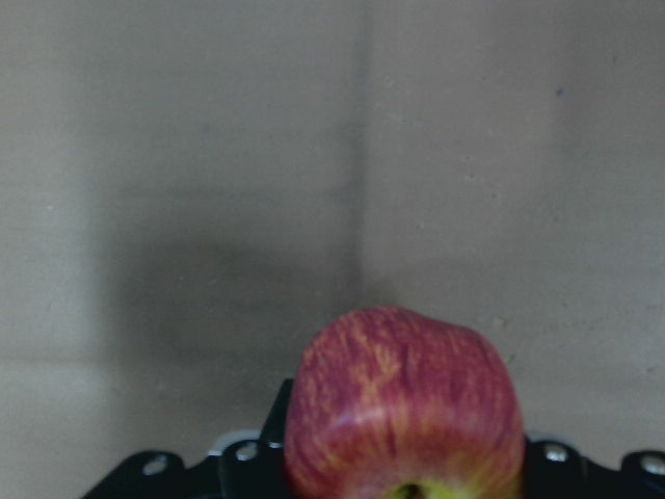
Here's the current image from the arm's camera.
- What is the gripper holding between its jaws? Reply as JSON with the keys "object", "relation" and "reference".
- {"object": "apple", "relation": "between", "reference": "gripper jaws"}
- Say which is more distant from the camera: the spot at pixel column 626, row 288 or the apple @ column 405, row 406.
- The spot at pixel column 626, row 288
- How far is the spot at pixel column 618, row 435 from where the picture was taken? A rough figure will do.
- 16 centimetres
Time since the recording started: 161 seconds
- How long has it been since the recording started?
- 161 seconds
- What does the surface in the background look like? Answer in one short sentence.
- It is a plain, dull greyish-brown surface with shadows and a few small specks.
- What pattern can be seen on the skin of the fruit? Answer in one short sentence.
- The skin is red with yellowish streaks and mottling.
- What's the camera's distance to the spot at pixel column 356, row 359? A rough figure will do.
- 11 centimetres
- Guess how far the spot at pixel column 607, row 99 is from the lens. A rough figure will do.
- 14 centimetres
